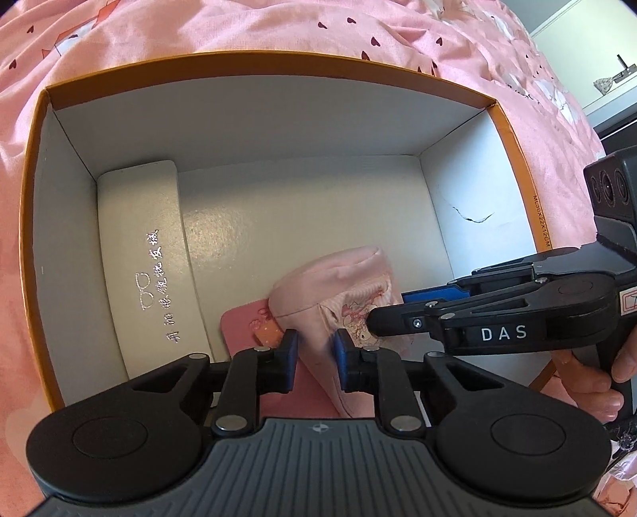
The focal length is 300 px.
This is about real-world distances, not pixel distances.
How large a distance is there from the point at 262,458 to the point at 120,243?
0.157 metres

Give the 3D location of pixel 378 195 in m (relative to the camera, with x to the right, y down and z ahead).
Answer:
(0.053, -0.062, 0.260)

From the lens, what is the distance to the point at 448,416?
0.059m

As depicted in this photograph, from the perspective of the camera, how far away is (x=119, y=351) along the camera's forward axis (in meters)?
0.150

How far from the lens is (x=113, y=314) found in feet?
0.472

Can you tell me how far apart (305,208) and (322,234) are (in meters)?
0.025

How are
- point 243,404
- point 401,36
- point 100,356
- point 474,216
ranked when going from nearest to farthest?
point 243,404 → point 100,356 → point 474,216 → point 401,36

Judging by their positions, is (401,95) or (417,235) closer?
(401,95)

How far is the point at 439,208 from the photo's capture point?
272 mm

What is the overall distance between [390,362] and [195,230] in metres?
0.160

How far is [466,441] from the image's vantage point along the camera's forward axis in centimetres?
5.0

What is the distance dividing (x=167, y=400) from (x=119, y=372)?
0.118 meters

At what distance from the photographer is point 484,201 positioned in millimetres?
224

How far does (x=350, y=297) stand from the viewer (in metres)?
0.180

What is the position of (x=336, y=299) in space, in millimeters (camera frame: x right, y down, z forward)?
(10, 21, 176)

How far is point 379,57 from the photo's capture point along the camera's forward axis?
255mm

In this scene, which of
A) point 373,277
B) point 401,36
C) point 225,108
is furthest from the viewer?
point 401,36

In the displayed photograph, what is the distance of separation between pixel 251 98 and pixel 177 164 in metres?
0.076

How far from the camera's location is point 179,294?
15.9 cm

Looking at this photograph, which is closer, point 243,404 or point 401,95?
point 243,404

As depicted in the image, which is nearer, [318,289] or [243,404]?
[243,404]

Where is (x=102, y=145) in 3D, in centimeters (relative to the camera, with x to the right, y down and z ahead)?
(-13.2, -7.2, 13.4)
